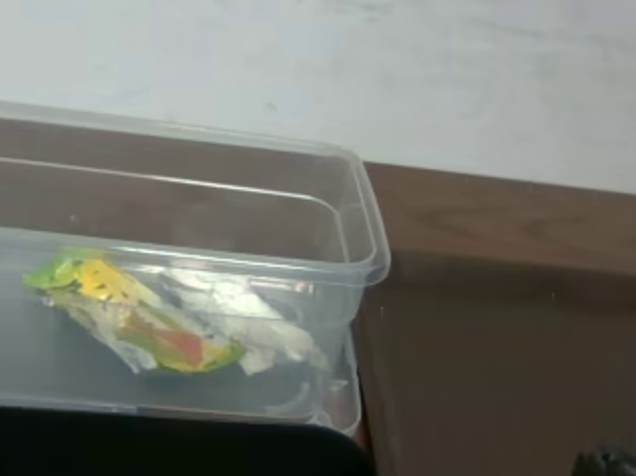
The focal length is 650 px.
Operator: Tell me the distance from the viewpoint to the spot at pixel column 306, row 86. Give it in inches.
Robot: Approximately 22.7 inches
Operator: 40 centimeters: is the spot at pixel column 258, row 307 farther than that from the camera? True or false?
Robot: False
